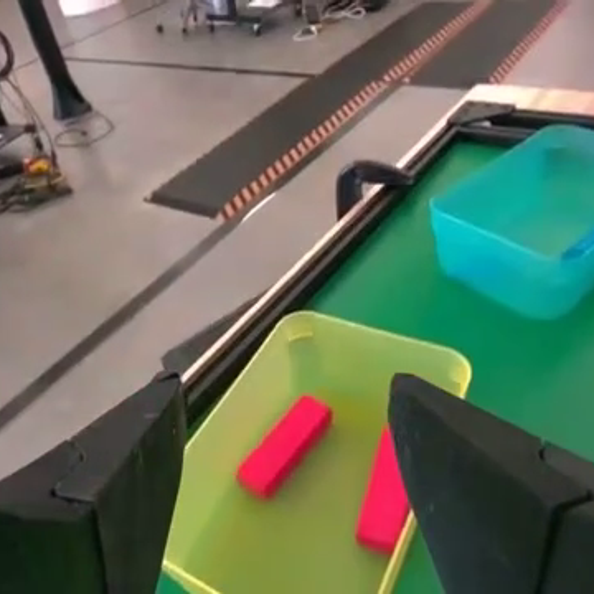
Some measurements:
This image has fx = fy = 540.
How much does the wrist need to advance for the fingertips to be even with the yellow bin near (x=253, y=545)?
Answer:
approximately 15.4 cm
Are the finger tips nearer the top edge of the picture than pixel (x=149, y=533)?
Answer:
yes
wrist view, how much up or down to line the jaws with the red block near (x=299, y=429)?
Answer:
down 14.5 cm
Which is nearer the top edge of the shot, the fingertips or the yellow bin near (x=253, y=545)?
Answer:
the fingertips
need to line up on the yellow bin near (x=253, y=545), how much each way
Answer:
left 0.3 cm / down 19.1 cm
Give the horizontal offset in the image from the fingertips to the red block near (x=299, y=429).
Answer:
right 2.8 cm
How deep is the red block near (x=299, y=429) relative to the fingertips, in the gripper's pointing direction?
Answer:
approximately 20.8 cm
